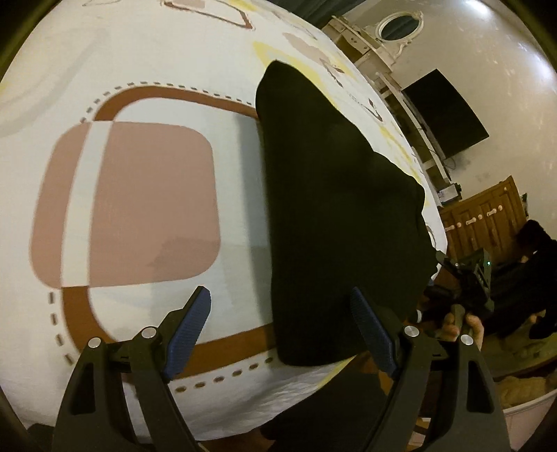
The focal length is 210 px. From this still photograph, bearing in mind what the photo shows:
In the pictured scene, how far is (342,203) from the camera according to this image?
0.16 m

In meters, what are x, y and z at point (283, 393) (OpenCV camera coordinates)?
(0.001, 0.115, 0.118)

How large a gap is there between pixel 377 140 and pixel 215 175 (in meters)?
0.44

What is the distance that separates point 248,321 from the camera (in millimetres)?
126

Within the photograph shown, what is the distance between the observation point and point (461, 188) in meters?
1.34

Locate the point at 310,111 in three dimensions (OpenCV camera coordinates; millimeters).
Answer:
(25, -102, 162)

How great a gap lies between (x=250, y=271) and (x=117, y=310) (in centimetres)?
8.8

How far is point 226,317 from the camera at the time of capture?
118mm

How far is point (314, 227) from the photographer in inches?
5.55

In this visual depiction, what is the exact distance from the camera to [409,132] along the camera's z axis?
1.52m

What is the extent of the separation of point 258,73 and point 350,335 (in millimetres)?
329

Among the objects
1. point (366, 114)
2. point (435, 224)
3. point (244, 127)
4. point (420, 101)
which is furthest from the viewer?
point (420, 101)

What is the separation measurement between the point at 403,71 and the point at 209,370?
108.41 inches

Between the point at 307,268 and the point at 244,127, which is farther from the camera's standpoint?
the point at 244,127

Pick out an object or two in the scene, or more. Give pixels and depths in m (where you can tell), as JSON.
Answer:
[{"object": "dark screen", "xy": [445, 115], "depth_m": 1.248}, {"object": "black pants", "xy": [334, 216]}]

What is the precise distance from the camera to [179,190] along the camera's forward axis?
127 mm

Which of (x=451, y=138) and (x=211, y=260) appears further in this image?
(x=451, y=138)

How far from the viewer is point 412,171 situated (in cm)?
57.8
